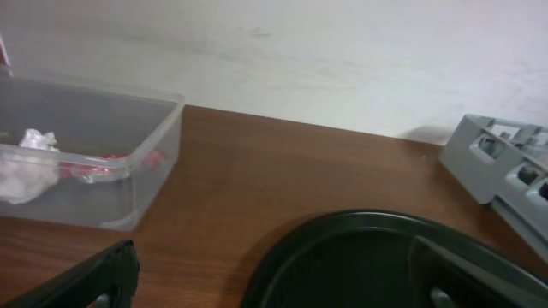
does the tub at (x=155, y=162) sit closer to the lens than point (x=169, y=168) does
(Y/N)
Y
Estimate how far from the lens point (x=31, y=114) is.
The z-distance from the camera to point (x=31, y=114) is 40.1 centimeters.
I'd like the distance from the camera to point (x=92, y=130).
The camera is separated from point (x=92, y=130) by 41.2 centimeters.
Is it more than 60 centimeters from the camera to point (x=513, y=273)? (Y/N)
N
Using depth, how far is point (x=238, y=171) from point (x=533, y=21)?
The Euclidean distance from point (x=238, y=171) to point (x=533, y=21) measures 61.0 centimeters.
